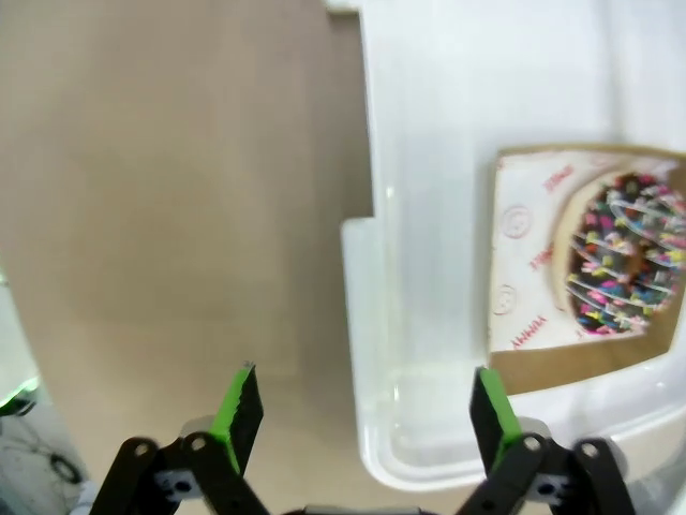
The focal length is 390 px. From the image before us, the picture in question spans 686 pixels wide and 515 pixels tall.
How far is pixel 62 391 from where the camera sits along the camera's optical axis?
0.804ft

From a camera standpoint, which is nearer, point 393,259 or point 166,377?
point 393,259

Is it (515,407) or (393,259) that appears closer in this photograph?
(393,259)

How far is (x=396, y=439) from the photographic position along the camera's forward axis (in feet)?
0.775

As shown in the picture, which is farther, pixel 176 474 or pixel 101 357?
pixel 101 357

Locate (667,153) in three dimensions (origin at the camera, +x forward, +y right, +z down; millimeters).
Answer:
(155, 178, -63)

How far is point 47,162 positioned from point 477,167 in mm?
258

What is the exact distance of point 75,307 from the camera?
0.222 meters

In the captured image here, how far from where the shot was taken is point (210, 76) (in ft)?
0.591

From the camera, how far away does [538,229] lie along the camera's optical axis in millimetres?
196

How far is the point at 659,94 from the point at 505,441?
9.31 inches

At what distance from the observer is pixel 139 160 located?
7.60 inches

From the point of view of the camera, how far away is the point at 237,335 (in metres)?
0.229

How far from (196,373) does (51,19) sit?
0.258 metres

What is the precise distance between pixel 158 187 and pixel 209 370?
4.71 inches

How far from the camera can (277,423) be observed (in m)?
0.252

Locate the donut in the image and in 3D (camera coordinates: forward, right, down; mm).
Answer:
[626,258], at (166, 147, -5)

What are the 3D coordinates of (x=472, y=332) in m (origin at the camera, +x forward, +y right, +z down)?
(0.221, 0.075, 0.038)
